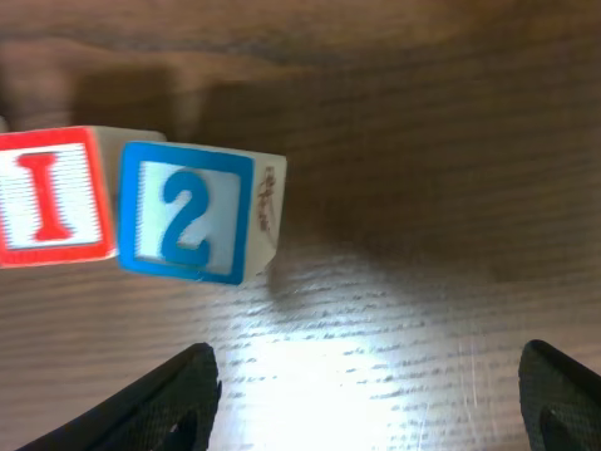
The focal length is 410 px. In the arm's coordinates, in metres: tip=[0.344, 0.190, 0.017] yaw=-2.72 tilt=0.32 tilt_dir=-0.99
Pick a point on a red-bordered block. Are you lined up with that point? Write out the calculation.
Red-bordered block: at (42, 190)
Spot straight below the gripper: (367, 329)
Offset right in the picture ≈ -0.072 m
Offset up in the picture ≈ 0.042 m
Picture right, in the arm's axes = (cos(yaw), sin(yaw)) = (cos(-2.72), sin(-2.72)) = (-0.912, -0.409)
Picture up, in the arm's axes = (-sin(yaw), cos(yaw)) = (0.409, -0.912)
Move = offset right × picture right + offset up × picture up = -0.072 × (-0.912, -0.409) + 0.042 × (0.409, -0.912) = (0.083, -0.009) m
Target = tip + move = (0.344, 0.190) + (0.083, -0.009) = (0.427, 0.181) m
Length of the move = √(0.083² + (-0.009)²) = 0.083 m
Lined up (within 0.02 m)? 0.083 ≥ 0.02, so no
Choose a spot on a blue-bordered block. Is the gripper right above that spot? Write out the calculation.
Blue-bordered block: at (200, 192)
Spot straight below the gripper: (367, 329)
Offset right in the picture ≈ -0.035 m
Offset up in the picture ≈ 0.042 m
Picture right, in the arm's axes = (cos(yaw), sin(yaw)) = (cos(-2.72), sin(-2.72)) = (-0.912, -0.409)
Picture up, in the arm's axes = (-sin(yaw), cos(yaw)) = (0.409, -0.912)
Move = offset right × picture right + offset up × picture up = -0.035 × (-0.912, -0.409) + 0.042 × (0.409, -0.912) = (0.049, -0.024) m
Target = tip + move = (0.344, 0.190) + (0.049, -0.024) = (0.393, 0.166) m
Length of the move = √(0.049² + (-0.024)²) = 0.055 m
Lined up (within 0.02 m)? 0.055 ≥ 0.02, so no
